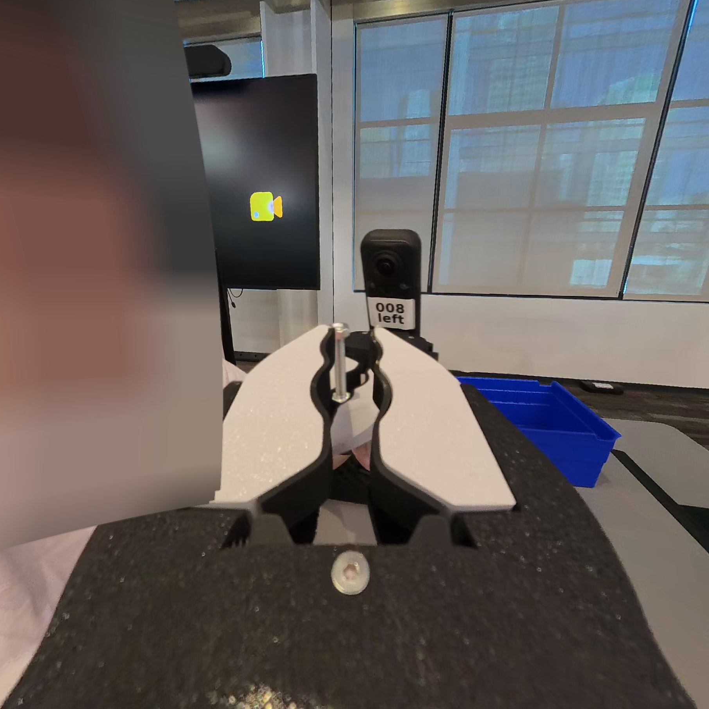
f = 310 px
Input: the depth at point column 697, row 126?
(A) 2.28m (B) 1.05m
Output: (A)
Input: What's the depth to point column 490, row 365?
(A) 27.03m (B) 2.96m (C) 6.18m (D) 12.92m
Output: (B)
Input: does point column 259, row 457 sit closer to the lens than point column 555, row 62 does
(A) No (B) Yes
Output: (B)
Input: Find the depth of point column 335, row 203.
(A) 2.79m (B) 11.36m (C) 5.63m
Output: (A)
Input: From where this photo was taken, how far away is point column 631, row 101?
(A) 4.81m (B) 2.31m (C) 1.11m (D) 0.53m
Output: (B)
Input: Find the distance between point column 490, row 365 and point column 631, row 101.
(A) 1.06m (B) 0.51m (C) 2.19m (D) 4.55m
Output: (C)
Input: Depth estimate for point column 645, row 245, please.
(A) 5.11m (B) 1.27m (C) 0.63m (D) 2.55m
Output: (D)
